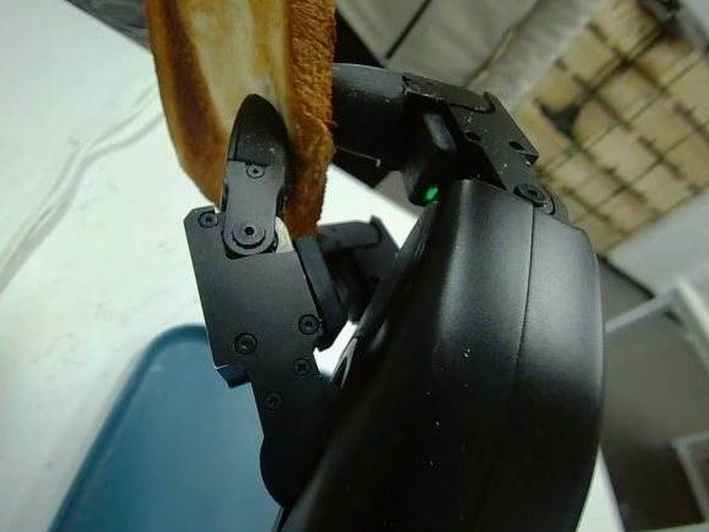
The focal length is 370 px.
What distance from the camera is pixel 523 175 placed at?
90mm

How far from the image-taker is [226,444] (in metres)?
0.224

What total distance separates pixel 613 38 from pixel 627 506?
7.462 feet

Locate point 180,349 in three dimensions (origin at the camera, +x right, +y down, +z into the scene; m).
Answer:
(-0.115, 0.055, 0.240)

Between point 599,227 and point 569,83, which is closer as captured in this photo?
point 569,83

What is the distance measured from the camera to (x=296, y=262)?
74 mm

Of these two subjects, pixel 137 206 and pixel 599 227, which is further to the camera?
pixel 599 227

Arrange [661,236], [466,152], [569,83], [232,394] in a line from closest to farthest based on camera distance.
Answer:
[466,152], [232,394], [569,83], [661,236]

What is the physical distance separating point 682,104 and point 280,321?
9.430 ft

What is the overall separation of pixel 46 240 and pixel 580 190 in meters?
3.088

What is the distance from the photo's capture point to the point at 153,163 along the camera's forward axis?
320 mm

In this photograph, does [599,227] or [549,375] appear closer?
[549,375]

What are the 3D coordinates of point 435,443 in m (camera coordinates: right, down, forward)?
(0.011, 0.025, 0.052)

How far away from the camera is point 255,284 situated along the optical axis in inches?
2.83

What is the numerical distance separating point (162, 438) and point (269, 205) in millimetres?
192

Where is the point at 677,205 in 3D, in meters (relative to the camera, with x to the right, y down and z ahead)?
(2.176, -0.407, 2.554)

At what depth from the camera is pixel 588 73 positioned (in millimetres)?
2100

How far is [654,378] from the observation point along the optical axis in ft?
8.353

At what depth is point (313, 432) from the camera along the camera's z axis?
0.215ft

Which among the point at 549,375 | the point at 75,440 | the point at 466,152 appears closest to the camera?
the point at 549,375

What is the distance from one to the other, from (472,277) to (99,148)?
343 millimetres

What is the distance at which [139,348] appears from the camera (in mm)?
230

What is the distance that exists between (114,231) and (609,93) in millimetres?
2664
